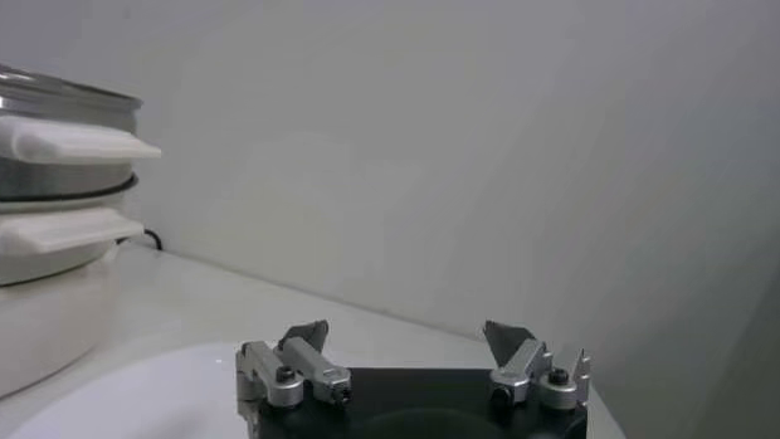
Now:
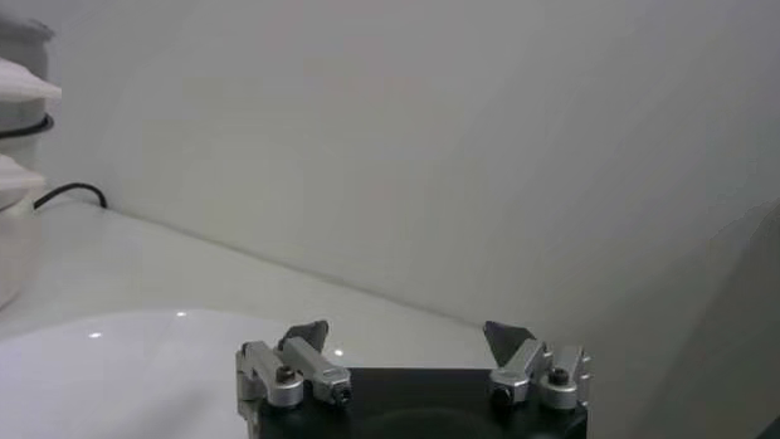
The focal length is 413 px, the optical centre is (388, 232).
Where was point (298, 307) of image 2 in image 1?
[347, 336]
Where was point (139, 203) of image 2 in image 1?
[191, 244]
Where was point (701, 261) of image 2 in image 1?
[733, 275]
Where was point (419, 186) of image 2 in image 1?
[454, 217]
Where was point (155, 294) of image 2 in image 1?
[218, 329]
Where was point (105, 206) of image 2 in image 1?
[160, 249]
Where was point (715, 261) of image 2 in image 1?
[747, 275]
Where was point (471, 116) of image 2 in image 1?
[499, 150]
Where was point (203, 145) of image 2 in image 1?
[250, 188]
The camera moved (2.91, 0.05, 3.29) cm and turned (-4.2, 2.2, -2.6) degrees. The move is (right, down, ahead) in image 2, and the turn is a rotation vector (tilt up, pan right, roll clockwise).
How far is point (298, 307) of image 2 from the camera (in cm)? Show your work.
In image 1: (347, 336)
Lens distortion: small
With the camera's turn undone = (347, 336) rotated by (4.2, -2.2, 2.6) degrees = (328, 302)
Shift in x = 328 - 298 = 30 px
Pixels from centre = 328 - 388 = -60 px
Depth = (focal length * move right - pixels from centre * move ahead) / shift = (413 * 2.91 - (-60) * 3.29) / 30 = (1201.83 - (-197.4)) / 30 = 1399.23 / 30 = 46.6 cm
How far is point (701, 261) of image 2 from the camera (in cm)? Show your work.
In image 1: (733, 275)
Lens distortion: small
With the camera's turn undone = (733, 275) rotated by (4.2, -2.2, 2.6) degrees = (703, 258)
Shift in y = 258 - 261 = -3 px, too small to triangulate
Estimated depth ~ 49.5 cm
